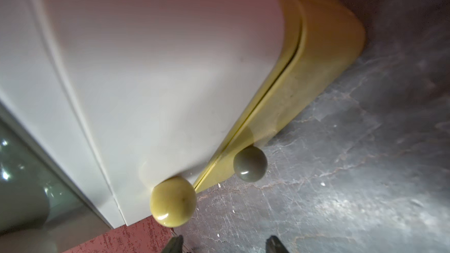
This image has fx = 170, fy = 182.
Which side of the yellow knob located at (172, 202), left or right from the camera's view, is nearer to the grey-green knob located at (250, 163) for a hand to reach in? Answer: Right.
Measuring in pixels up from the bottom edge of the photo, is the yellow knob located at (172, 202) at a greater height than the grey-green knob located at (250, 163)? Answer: No.
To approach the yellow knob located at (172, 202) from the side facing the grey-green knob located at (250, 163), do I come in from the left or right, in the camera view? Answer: Right.
